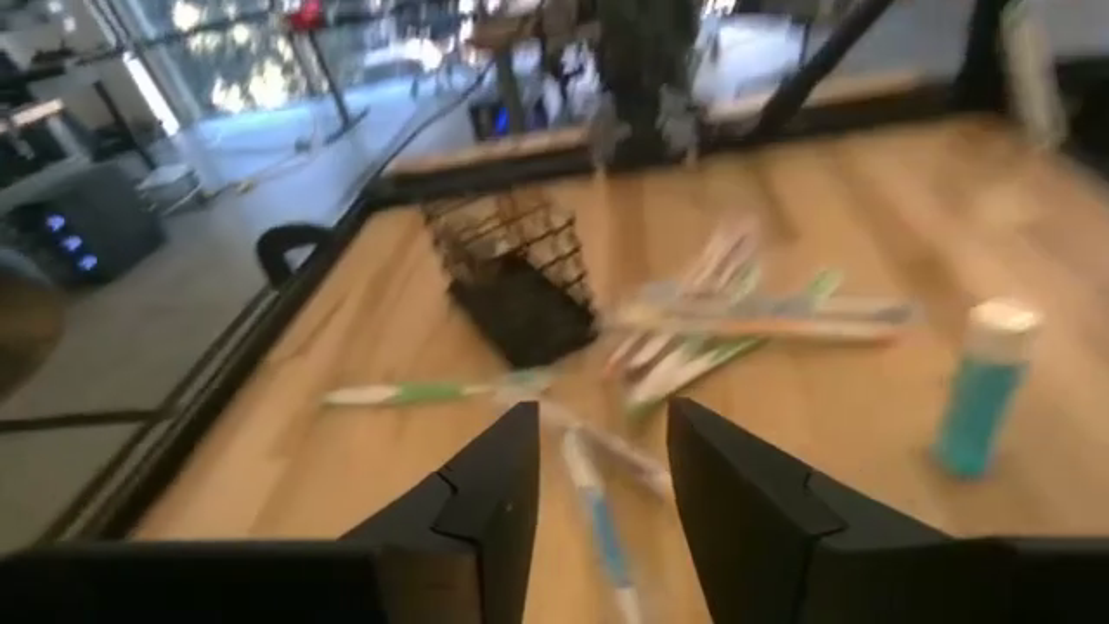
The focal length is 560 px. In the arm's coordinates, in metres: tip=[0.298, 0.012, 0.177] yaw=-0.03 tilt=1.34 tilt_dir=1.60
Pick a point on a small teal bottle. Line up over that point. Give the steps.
Small teal bottle: at (1002, 323)
Going straight down, the gripper lands: below the image
Error right in the image ≈ 0.166 m
Error up in the image ≈ 0.119 m
Image right, in the arm's axes = (cos(yaw), sin(yaw)) = (cos(-0.03), sin(-0.03)) = (1.000, -0.030)
Image up, in the arm's axes = (-sin(yaw), cos(yaw)) = (0.030, 1.000)
Move = error right × image right + error up × image up = 0.166 × (1.000, -0.030) + 0.119 × (0.030, 1.000) = (0.170, 0.114) m
Target = tip + move = (0.298, 0.012) + (0.170, 0.114) = (0.468, 0.126) m
Length of the move = √(0.170² + 0.114²) = 0.205 m
Lined up before the move (within 0.02 m)? 0.205 ≥ 0.02, so no
